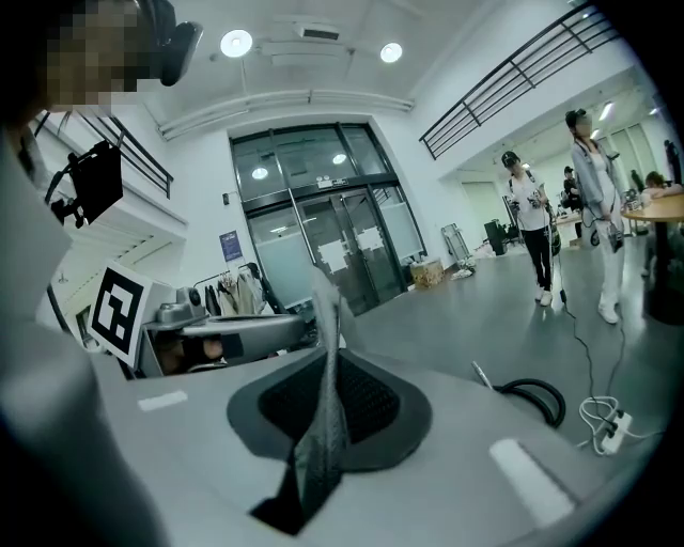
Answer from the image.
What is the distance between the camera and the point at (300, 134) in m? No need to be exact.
The range from the camera to the point at (300, 134) is 3.1 m.
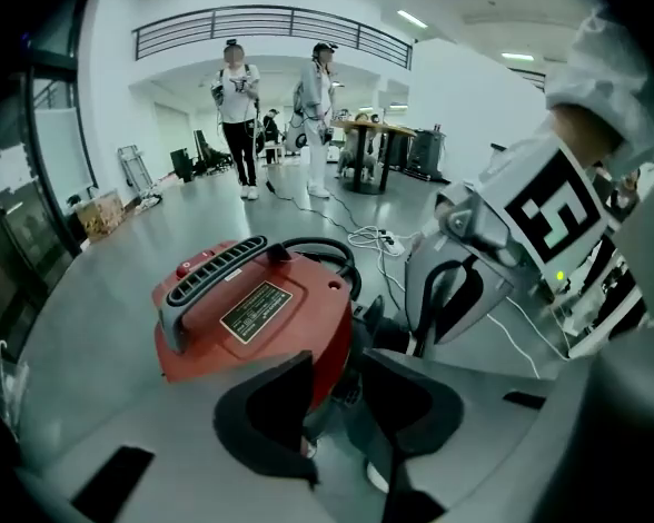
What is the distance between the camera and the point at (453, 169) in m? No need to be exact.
The range from the camera to the point at (453, 169) is 2.9 m.
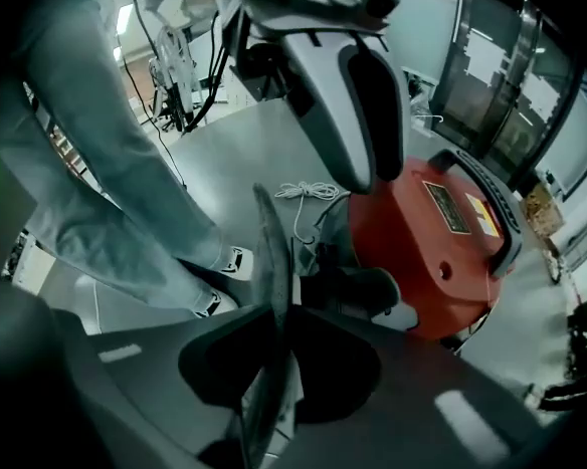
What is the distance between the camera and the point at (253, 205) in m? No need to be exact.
The range from the camera to the point at (253, 205) is 0.7 m.
